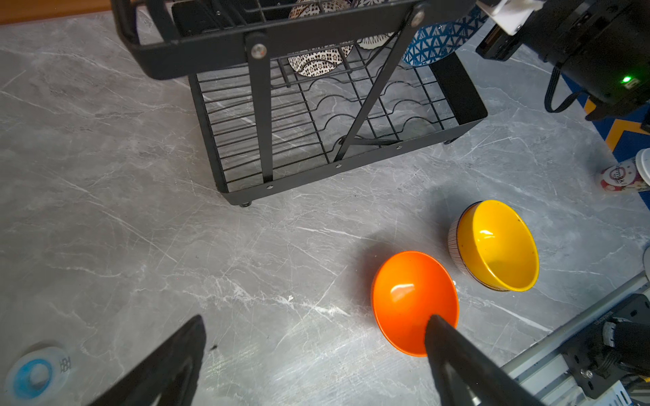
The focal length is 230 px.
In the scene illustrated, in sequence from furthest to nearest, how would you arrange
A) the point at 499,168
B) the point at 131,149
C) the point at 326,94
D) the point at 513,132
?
the point at 513,132 > the point at 499,168 > the point at 326,94 > the point at 131,149

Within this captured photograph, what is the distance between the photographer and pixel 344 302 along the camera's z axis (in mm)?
318

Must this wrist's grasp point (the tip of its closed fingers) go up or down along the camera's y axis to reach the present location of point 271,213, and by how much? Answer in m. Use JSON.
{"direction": "up", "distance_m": 0.030}

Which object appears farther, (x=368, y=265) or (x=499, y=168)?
(x=499, y=168)

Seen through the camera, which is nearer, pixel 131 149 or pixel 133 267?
pixel 133 267

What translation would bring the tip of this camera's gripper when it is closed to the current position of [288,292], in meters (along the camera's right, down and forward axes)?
(-0.041, 0.069, 0.214)

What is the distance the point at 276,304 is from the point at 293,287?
30 mm

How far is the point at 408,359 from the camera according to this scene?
311 mm

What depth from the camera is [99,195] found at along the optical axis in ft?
1.000

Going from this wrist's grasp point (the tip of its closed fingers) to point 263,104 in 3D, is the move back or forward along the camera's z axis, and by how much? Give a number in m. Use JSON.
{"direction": "forward", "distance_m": 0.054}

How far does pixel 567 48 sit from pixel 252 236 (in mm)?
376

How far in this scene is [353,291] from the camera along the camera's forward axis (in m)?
0.323

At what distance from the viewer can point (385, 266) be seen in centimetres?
29.0

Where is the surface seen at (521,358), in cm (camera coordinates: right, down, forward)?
(29.9, 22.0, 33.4)

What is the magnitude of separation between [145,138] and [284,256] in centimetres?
26.0

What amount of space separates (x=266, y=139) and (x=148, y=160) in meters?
0.242

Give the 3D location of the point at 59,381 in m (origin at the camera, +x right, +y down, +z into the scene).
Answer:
(-0.283, 0.188, 0.248)

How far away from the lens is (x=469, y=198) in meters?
0.393

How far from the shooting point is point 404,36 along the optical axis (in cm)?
14.1

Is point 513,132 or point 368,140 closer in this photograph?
point 368,140

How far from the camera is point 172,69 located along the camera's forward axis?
0.108 metres

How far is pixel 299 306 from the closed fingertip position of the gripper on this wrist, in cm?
23.0

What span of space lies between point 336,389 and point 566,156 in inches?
22.89

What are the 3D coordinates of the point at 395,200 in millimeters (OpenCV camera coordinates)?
(125, 2, 370)

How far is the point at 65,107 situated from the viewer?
0.327 meters

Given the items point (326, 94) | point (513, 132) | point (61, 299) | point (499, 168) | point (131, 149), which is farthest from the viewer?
point (513, 132)

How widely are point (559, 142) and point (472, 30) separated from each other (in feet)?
1.098
